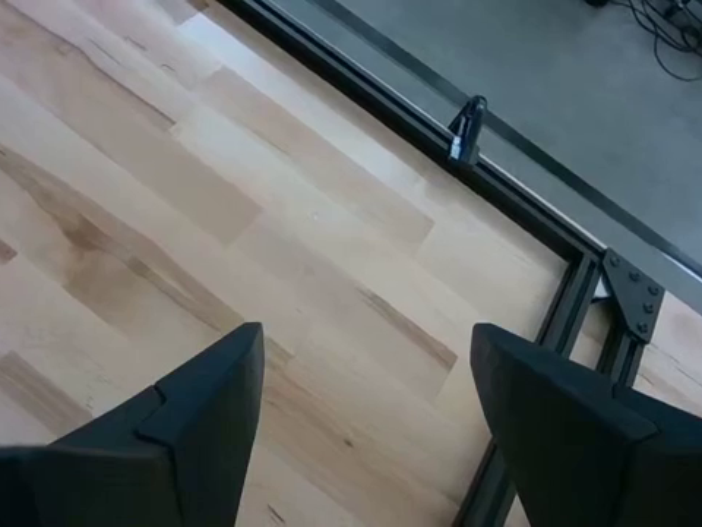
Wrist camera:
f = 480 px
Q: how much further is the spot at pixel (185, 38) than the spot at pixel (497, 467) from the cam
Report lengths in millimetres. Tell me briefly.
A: 83 millimetres more distance.
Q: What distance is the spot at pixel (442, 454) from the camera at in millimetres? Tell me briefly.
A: About 320 millimetres from the camera.
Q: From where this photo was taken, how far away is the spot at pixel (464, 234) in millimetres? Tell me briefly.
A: I'd say 398 millimetres.
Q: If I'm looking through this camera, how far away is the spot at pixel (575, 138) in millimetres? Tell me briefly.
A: Close to 1872 millimetres.
